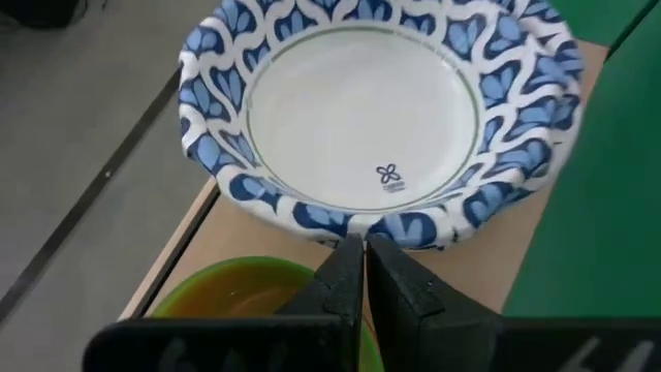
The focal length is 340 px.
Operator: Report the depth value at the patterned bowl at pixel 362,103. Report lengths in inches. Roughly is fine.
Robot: 8 inches.
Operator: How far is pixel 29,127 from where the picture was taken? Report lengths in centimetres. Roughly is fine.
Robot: 156 centimetres.
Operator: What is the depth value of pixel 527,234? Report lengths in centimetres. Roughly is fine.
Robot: 21 centimetres.
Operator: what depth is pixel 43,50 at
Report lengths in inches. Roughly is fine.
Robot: 68 inches.
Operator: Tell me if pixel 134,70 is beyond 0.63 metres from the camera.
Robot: Yes.
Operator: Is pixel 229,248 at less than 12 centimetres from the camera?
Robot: No.
